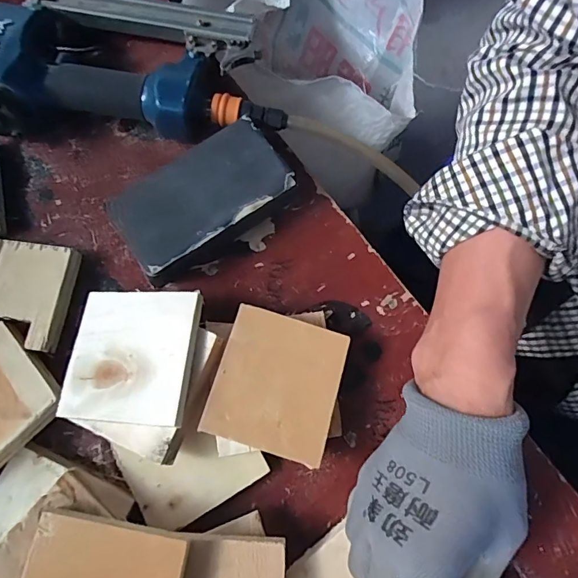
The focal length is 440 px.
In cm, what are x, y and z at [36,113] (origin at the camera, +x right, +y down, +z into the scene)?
(-20.9, -14.6, 35.3)

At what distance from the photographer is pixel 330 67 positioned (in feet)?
2.229

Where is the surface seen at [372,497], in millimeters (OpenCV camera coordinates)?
(49, 121, 267)

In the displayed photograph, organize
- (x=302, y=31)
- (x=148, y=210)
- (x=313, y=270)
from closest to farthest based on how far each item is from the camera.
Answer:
(x=148, y=210), (x=313, y=270), (x=302, y=31)

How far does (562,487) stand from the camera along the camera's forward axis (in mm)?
325

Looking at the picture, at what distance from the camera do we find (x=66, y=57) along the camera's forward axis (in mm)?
357

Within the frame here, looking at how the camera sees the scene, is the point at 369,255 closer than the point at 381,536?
No

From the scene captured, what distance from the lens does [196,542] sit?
0.926 feet

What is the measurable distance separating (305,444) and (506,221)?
0.614ft

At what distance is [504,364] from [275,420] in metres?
0.144

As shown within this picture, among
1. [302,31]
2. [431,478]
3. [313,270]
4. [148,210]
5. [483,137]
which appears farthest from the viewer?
[302,31]

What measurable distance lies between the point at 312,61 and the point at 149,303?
1.811ft

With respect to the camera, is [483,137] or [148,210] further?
[148,210]

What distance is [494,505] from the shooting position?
0.775 feet

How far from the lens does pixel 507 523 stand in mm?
239

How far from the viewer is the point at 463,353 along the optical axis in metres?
0.257

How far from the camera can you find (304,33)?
2.313 feet

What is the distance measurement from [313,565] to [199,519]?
0.081m

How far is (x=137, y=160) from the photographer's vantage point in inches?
14.98

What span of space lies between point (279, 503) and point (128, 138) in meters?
0.324

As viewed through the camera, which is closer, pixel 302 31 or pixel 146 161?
pixel 146 161

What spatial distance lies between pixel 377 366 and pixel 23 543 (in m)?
0.262

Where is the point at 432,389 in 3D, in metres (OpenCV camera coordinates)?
(0.084, 0.058, 0.266)
